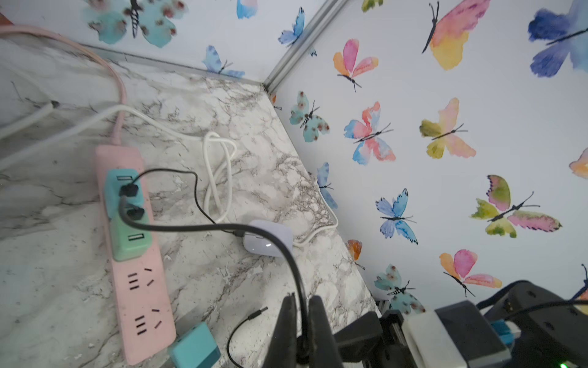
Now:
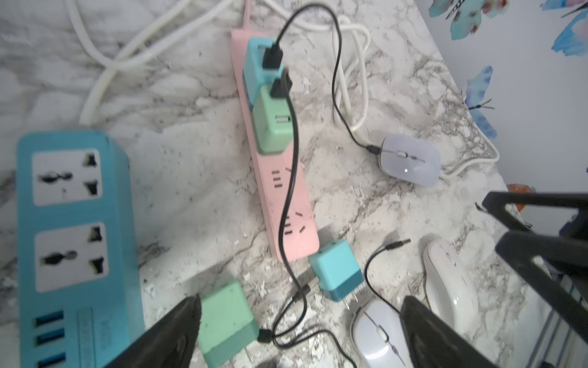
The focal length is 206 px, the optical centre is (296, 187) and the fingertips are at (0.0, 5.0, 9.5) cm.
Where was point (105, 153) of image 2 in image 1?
out of view
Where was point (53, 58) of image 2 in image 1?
out of view
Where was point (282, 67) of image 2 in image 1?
[139, 194]
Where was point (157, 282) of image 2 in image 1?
out of view
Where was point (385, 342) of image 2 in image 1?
out of view
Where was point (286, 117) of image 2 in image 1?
[140, 234]
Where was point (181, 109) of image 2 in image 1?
[19, 221]
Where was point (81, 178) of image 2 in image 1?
out of view
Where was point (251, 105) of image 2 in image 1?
[109, 217]
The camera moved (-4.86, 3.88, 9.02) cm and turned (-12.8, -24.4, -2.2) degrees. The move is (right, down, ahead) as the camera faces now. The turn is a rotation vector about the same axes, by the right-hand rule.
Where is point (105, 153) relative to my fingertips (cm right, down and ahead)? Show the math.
Same point in image 1: out of view, so can't triangulate
Depth ~ 14.9 cm
Right of the camera ~ -13.9 cm
Down from the camera ~ -2.3 cm
From the fingertips = (right, down, depth) - fingertips = (-13.9, -2.3, 14.9) - (0.0, 5.0, 9.5) = (-13.9, -7.3, 5.4) cm
If I closed now, would that point be between the fingertips? no
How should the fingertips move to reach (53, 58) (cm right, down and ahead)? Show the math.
Same point in image 1: out of view, so can't triangulate
Depth ~ 17.5 cm
Right of the camera ~ -20.7 cm
Down from the camera ~ -10.3 cm
From the fingertips = (right, down, depth) - fingertips = (-20.7, -10.3, 17.5) - (0.0, 5.0, 9.5) = (-20.7, -15.3, 8.0) cm
If I closed now, would that point be between the fingertips? no
